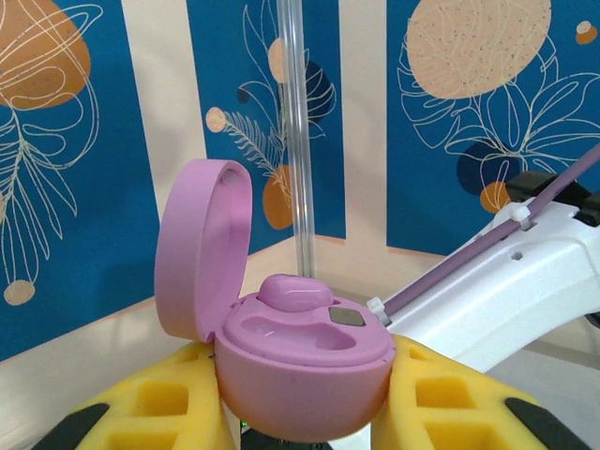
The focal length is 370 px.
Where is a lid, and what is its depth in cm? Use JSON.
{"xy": [184, 290], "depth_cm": 6.4}
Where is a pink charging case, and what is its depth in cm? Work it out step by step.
Location: (305, 355)
Opposite edges: (166, 208), (360, 428)
Apparent size = sqrt((360 - 166)^2 + (428 - 208)^2) = 293 px
Real size: about 5.4 cm
Distance = focal length * real size / apparent size = 370 * 5.4 / 293 = 6.8 cm
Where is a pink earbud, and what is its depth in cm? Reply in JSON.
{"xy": [284, 292], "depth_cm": 9.3}
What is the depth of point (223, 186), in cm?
9.2
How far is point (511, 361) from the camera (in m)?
0.630
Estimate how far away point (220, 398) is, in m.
0.070
